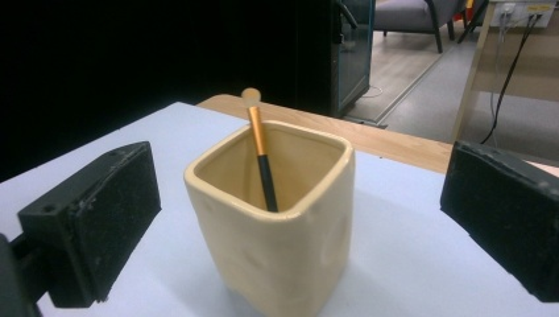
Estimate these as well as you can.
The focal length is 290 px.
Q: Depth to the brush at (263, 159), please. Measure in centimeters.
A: I'd say 20.3 centimeters.
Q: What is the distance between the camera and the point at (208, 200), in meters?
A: Roughly 0.152 meters from the viewpoint.
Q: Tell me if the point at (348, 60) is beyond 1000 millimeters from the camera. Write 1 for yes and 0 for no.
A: 1
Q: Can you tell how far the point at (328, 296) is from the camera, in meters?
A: It's roughly 0.208 meters from the lens.
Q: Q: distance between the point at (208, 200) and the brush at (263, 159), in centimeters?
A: roughly 6.1 centimeters
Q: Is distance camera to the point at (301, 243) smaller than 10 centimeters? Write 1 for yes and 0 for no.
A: 0
